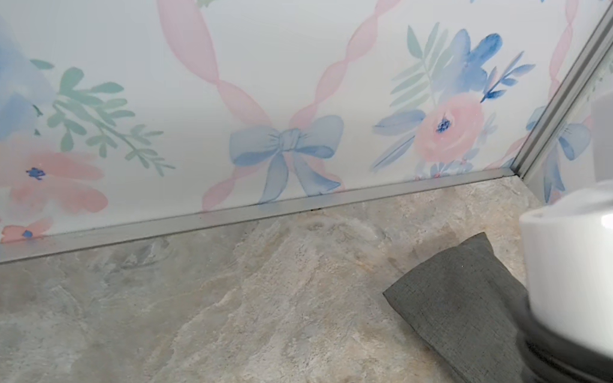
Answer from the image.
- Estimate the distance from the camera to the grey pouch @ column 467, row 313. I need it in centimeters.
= 40.2
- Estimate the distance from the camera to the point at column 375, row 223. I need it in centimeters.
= 55.4
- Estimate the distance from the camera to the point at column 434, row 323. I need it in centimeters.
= 40.2
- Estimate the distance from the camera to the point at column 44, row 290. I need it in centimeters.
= 42.1
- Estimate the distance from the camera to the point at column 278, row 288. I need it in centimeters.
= 45.7
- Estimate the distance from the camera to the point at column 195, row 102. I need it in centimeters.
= 45.4
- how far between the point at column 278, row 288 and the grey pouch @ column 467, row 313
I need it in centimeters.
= 21.1
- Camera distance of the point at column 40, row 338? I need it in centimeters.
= 38.9
